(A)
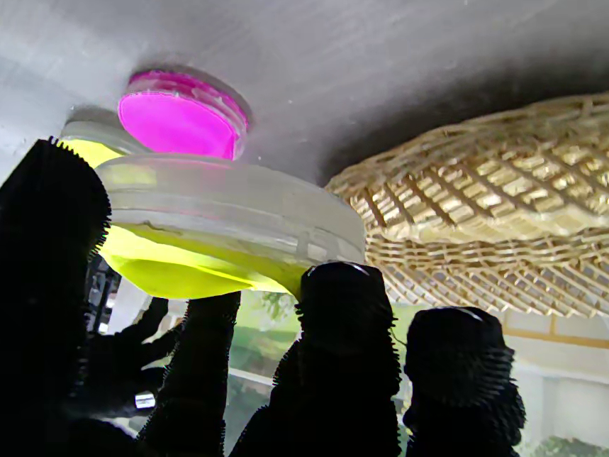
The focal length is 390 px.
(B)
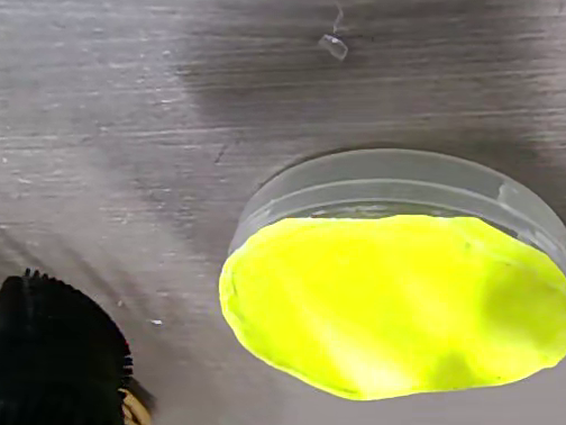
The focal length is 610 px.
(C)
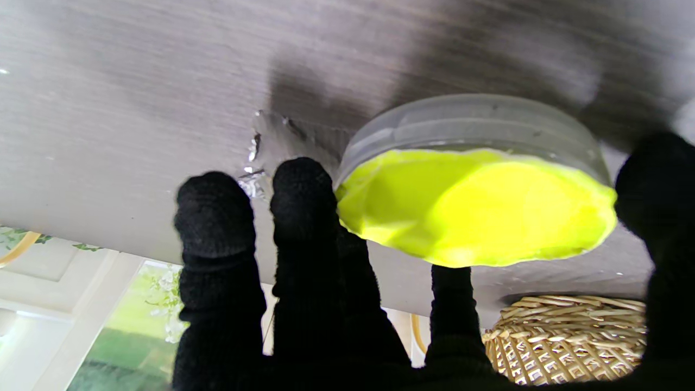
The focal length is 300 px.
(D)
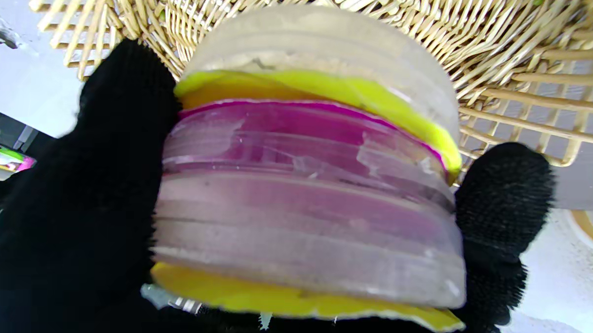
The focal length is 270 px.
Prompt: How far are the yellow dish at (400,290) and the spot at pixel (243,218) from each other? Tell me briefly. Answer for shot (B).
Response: They're about 41 millimetres apart.

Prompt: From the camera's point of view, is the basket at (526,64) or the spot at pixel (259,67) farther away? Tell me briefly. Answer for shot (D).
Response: The basket at (526,64), by depth.

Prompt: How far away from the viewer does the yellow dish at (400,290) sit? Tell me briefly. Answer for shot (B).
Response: 141 millimetres.

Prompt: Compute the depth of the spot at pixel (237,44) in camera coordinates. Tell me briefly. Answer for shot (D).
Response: Somewhere near 70 millimetres.

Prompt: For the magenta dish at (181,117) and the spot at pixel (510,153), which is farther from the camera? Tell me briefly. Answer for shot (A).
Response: The magenta dish at (181,117) is farther.

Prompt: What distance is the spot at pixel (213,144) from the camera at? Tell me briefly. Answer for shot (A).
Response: The depth is 275 millimetres.

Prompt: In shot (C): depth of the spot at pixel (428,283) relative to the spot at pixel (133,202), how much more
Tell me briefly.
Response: 63 millimetres.

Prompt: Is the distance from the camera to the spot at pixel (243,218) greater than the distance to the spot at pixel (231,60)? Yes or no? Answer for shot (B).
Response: Yes

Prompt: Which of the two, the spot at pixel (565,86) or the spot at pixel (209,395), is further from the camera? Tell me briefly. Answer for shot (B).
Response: Farther: the spot at pixel (209,395)

